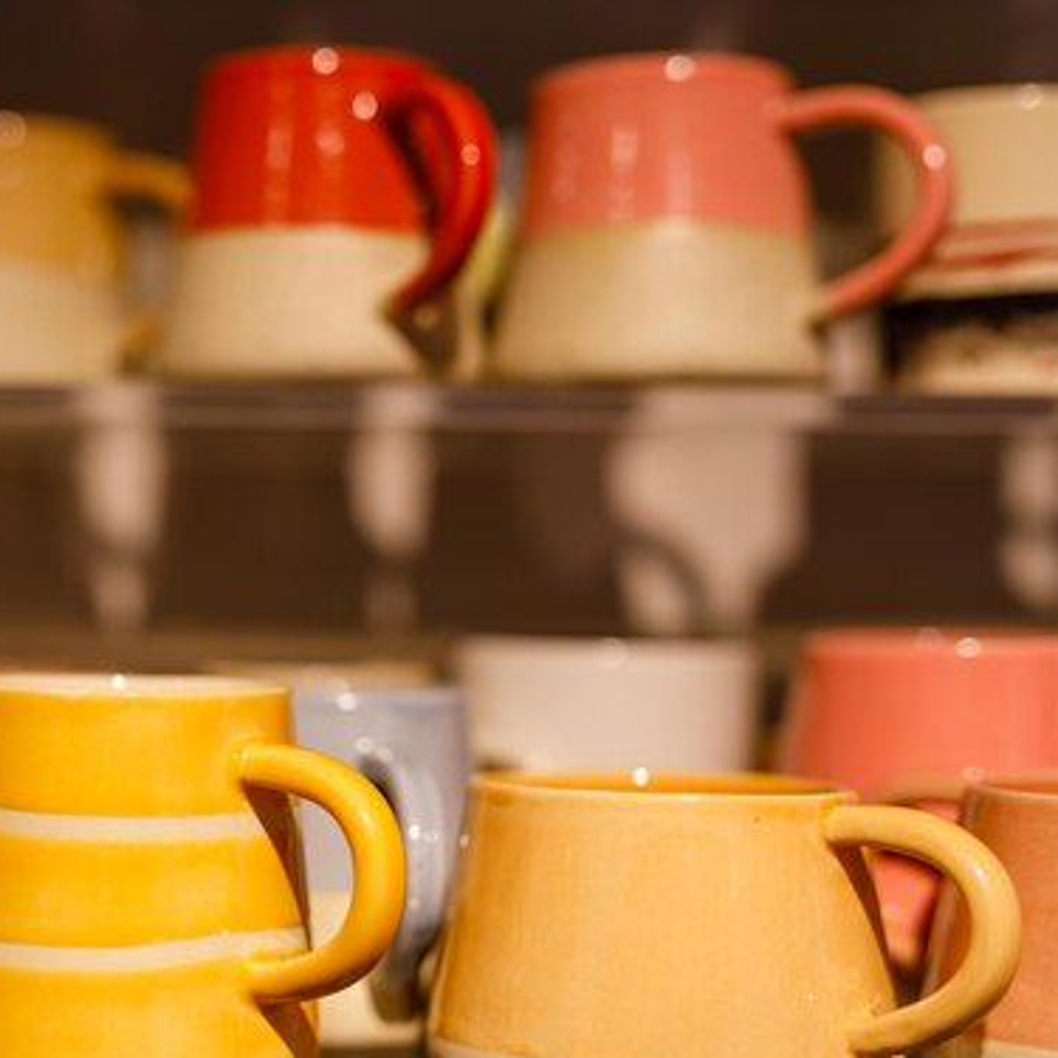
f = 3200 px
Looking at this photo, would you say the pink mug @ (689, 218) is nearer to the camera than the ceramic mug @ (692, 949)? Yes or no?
No
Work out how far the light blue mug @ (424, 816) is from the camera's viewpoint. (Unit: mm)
I'd say 807 millimetres.
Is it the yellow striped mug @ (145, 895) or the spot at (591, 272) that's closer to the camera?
The yellow striped mug @ (145, 895) is the nearer one.
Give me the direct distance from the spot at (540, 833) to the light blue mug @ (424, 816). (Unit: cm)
Estimated: 6.3 centimetres.
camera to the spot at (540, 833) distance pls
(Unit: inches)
Approximately 29.5 inches.
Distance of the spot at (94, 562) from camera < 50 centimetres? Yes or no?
No
